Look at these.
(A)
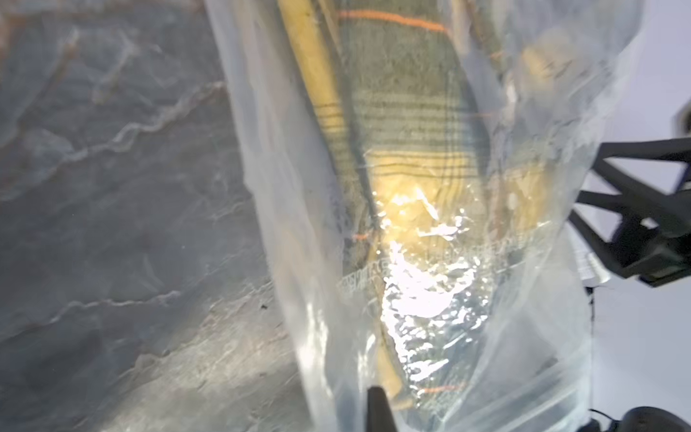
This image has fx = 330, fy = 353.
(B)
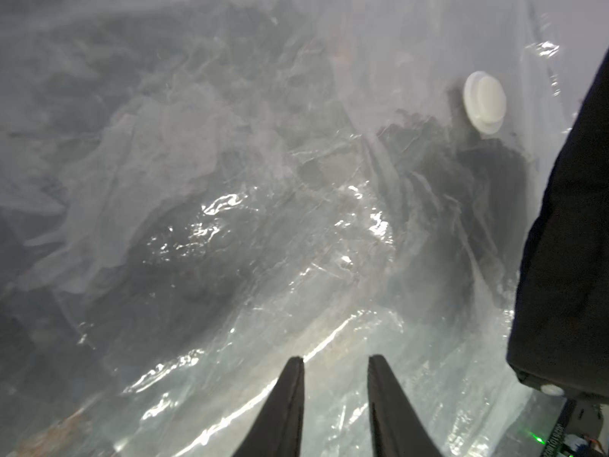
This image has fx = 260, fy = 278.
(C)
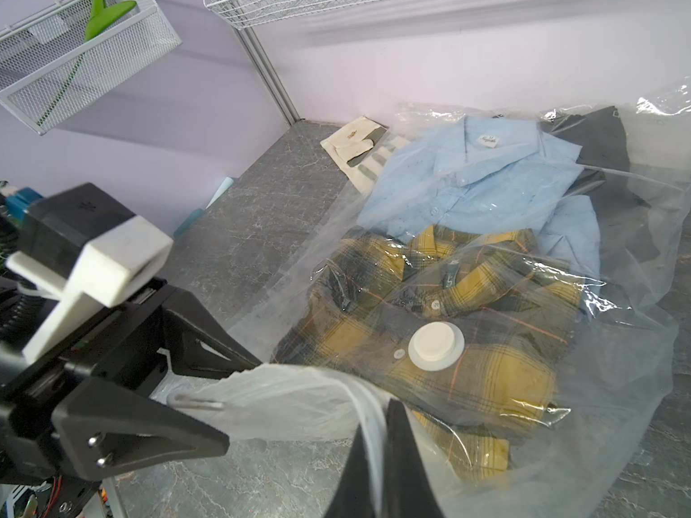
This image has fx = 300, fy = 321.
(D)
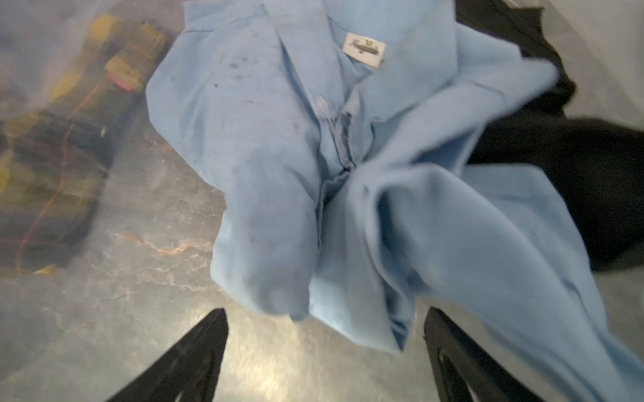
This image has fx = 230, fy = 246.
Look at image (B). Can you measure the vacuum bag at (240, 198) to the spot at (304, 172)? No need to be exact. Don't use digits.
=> four centimetres
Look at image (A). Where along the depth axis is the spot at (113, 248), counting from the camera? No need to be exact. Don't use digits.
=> eleven centimetres
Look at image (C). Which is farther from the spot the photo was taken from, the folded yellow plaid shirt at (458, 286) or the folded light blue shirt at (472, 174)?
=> the folded light blue shirt
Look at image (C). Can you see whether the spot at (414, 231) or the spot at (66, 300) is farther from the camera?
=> the spot at (414, 231)
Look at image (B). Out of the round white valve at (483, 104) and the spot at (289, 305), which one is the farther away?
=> the round white valve at (483, 104)
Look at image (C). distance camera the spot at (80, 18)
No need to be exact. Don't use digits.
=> fifty-six centimetres
